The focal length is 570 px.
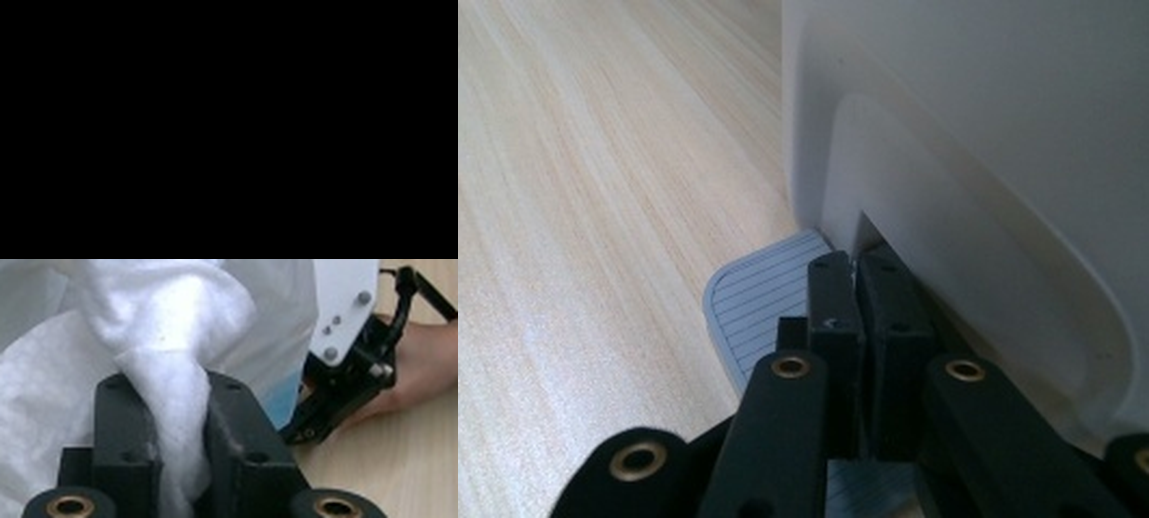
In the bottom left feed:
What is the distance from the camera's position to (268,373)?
0.24 meters

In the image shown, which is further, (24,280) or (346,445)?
(346,445)

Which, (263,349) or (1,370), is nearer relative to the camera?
(1,370)

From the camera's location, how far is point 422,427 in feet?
1.51

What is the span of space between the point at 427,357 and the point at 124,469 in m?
0.36

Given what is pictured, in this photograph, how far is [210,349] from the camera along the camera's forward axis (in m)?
0.11

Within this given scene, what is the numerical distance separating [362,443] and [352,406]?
87 mm

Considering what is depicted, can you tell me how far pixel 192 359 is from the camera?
0.10 meters

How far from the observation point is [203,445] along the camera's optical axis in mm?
94

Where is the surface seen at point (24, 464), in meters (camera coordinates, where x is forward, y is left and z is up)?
(0.115, 0.043, -0.016)

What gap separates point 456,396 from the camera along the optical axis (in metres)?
0.48

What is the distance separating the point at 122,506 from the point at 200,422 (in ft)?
0.08

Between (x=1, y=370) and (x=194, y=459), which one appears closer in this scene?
(x=194, y=459)

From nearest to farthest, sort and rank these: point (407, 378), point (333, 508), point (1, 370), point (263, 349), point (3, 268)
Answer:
point (333, 508) < point (1, 370) < point (3, 268) < point (263, 349) < point (407, 378)

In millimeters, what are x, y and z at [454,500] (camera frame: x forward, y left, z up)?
(417, -147, -75)

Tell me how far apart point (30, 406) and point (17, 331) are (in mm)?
72

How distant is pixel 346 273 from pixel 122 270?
0.21m

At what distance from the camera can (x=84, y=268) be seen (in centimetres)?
12.0

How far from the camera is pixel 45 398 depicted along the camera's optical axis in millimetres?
127

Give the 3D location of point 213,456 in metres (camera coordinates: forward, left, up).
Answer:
(0.091, 0.003, -0.011)

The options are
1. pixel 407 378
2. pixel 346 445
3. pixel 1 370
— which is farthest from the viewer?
pixel 346 445

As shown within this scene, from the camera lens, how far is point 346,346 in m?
0.31

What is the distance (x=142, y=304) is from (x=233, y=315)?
0.02m
